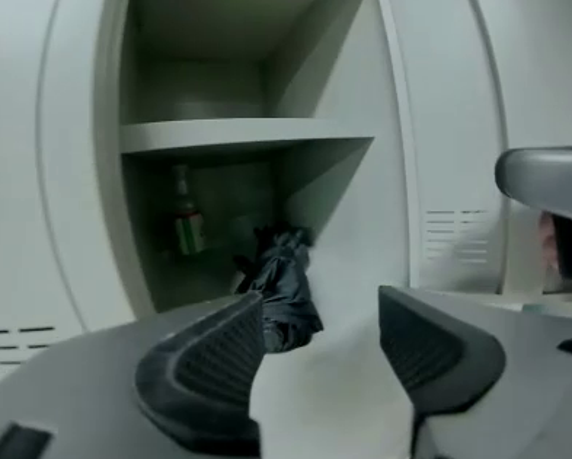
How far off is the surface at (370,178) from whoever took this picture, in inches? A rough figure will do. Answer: About 10 in.
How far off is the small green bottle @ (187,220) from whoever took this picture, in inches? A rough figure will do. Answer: About 17 in.
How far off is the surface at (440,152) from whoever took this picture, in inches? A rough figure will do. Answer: About 7 in.
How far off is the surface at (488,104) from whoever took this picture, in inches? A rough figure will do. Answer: About 5 in.
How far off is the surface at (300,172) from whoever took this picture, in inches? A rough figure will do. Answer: About 17 in.
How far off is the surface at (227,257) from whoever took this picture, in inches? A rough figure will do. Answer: About 22 in.
